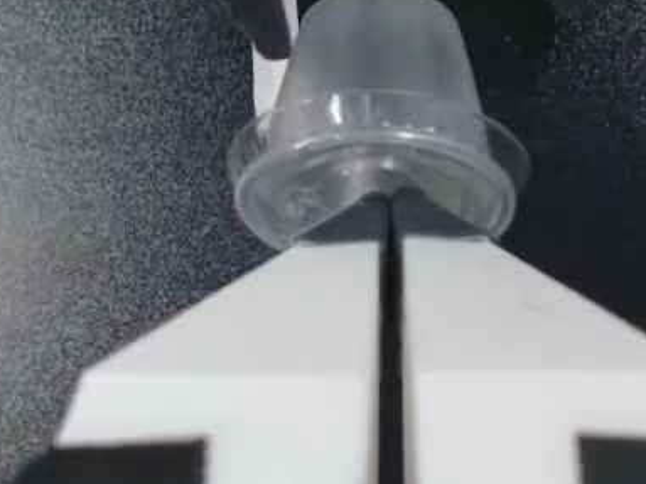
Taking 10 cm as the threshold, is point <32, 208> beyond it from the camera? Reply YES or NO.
YES
